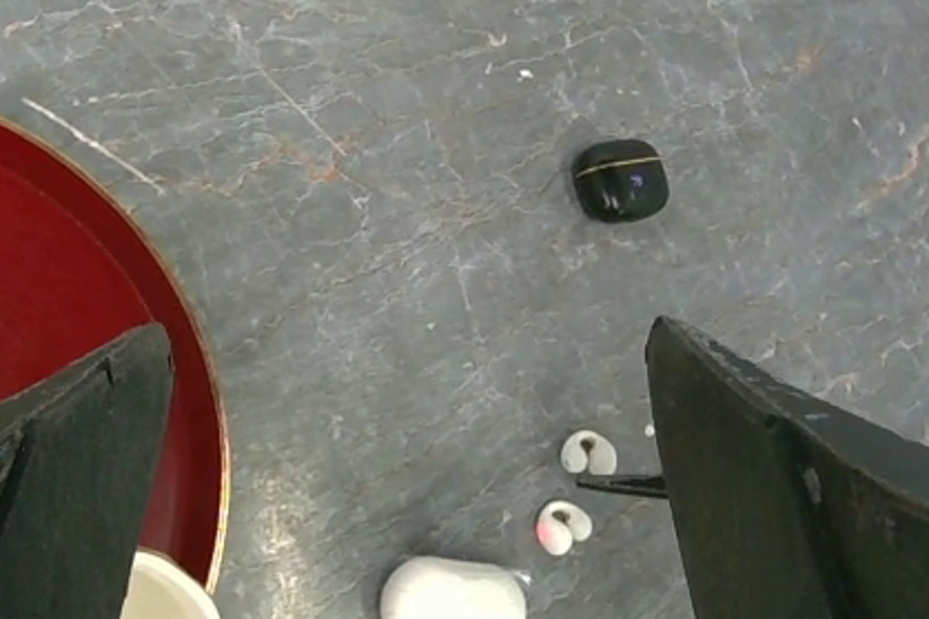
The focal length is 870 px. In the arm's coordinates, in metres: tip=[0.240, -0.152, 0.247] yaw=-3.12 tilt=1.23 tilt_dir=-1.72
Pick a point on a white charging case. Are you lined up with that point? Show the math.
White charging case: pixel (446, 609)
Where the gripper would land if it went straight down: (171, 444)
Offset right in the picture ≈ 0.114 m
Offset up in the picture ≈ -0.066 m
Picture right, in the arm's axes = (cos(yaw), sin(yaw)) = (cos(-3.12), sin(-3.12)) = (-1.000, -0.022)
Picture up, in the arm's axes = (-sin(yaw), cos(yaw)) = (0.022, -1.000)
Move = offset right × picture right + offset up × picture up = 0.114 × (-1.000, -0.022) + (-0.066) × (0.022, -1.000) = (-0.115, 0.063) m
Target = tip + move = (0.240, -0.152) + (-0.115, 0.063) = (0.125, -0.089) m
Distance to move = √((-0.115)² + 0.063²) = 0.131 m
Lined up (within 0.02 m)? 0.131 ≥ 0.02, so no
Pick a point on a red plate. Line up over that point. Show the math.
Red plate: pixel (38, 267)
Where the gripper would land if it went straight down: (171, 444)
Offset right in the picture ≈ -0.059 m
Offset up in the picture ≈ 0.067 m
Picture right, in the arm's axes = (cos(yaw), sin(yaw)) = (cos(-3.12), sin(-3.12)) = (-1.000, -0.022)
Picture up, in the arm's axes = (-sin(yaw), cos(yaw)) = (0.022, -1.000)
Move = offset right × picture right + offset up × picture up = -0.059 × (-1.000, -0.022) + 0.067 × (0.022, -1.000) = (0.060, -0.066) m
Target = tip + move = (0.240, -0.152) + (0.060, -0.066) = (0.300, -0.218) m
Distance to move = √(0.060² + (-0.066)²) = 0.089 m
Already lined up (within 0.02 m)? 0.089 ≥ 0.02, so no
